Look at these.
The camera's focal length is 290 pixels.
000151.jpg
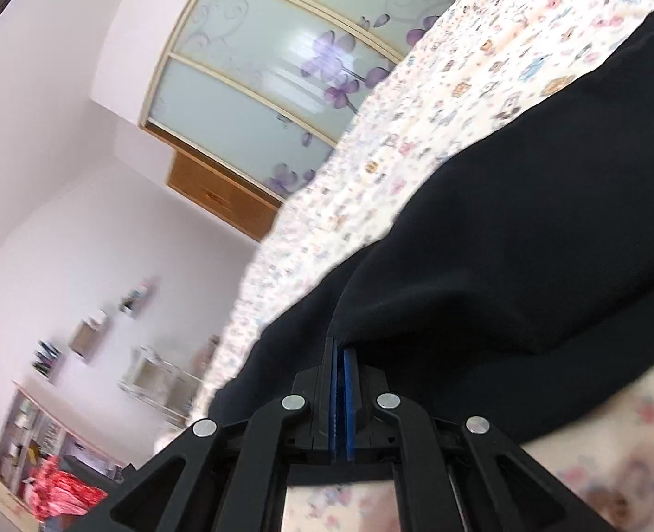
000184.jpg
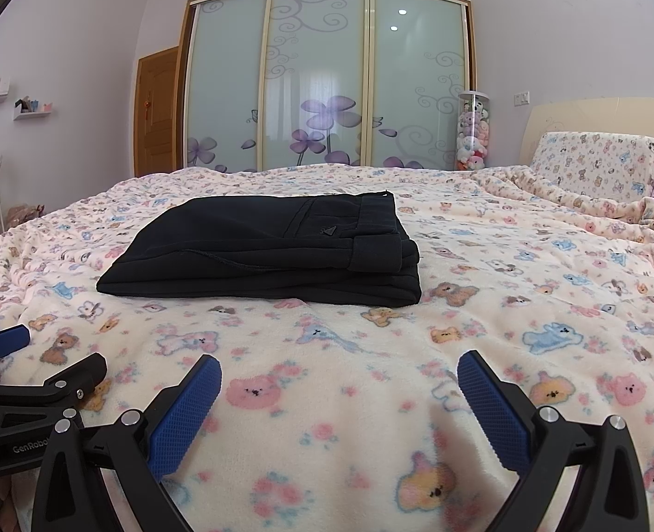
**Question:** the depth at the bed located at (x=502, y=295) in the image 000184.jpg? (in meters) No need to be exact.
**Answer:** Roughly 0.2 m

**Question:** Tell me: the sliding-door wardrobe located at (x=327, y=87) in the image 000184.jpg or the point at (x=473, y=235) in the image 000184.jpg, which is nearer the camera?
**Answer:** The point at (x=473, y=235) in the image 000184.jpg

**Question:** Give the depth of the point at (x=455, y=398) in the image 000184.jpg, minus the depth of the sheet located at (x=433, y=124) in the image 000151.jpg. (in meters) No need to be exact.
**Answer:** -0.2 m

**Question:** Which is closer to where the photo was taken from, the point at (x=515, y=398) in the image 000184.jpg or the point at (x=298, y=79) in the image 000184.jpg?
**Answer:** The point at (x=515, y=398) in the image 000184.jpg

